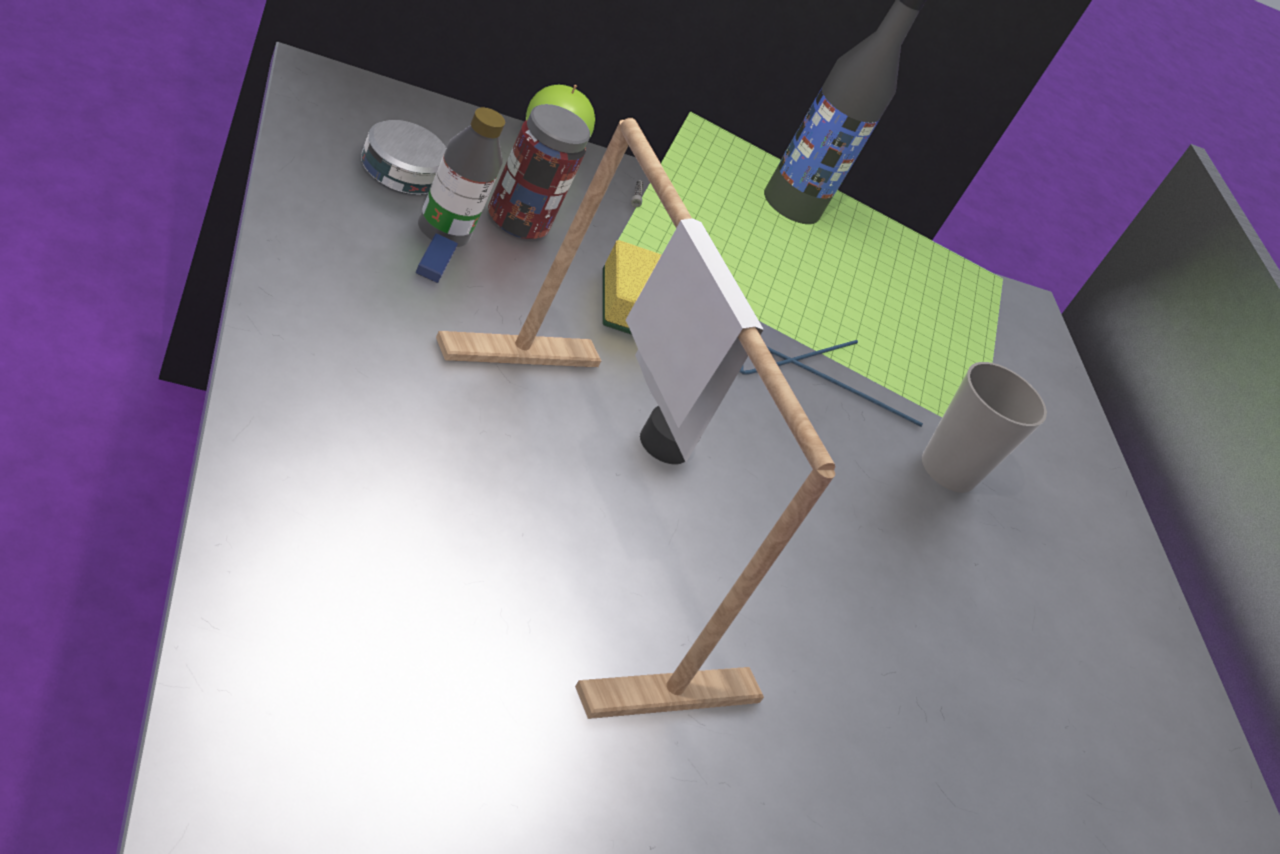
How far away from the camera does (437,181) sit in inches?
58.37

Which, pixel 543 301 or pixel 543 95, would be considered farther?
pixel 543 95

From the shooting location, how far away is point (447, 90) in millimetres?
2097

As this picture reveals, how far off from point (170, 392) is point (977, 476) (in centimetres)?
136.9

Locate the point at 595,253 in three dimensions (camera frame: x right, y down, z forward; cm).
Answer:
(-4.7, -18.2, 161.1)

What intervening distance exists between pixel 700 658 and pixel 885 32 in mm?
841

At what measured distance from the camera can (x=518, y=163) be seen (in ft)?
5.000

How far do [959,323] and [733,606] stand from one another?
79.6cm

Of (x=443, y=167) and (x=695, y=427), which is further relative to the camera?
(x=443, y=167)

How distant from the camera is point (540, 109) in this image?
4.985 ft

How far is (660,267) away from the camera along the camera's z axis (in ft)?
3.976

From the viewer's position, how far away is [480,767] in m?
1.088

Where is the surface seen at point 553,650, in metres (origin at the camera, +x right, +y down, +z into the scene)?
(-0.067, 0.173, 1.194)

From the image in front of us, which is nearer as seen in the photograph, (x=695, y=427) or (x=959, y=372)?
(x=695, y=427)

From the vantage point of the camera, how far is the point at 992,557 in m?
1.513

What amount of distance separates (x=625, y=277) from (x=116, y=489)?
1040 mm

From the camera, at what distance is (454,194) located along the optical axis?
147.5 centimetres
